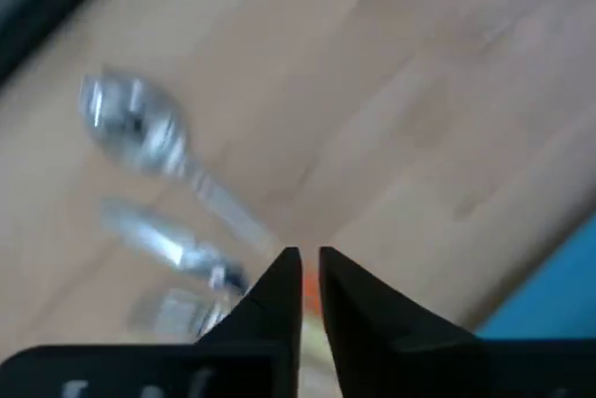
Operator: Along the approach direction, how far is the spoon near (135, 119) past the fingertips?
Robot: approximately 13.1 centimetres
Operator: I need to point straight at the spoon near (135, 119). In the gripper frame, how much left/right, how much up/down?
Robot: 9.3 centimetres to the left / 2.0 centimetres up
